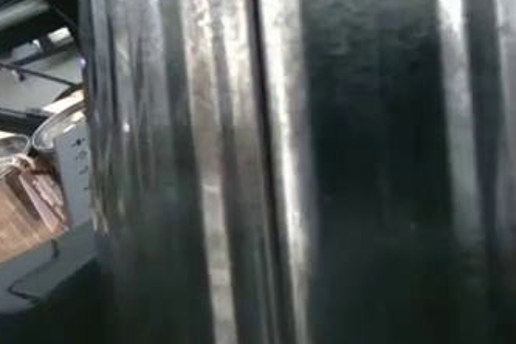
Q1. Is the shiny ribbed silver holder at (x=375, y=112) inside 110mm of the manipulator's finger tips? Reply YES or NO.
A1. YES

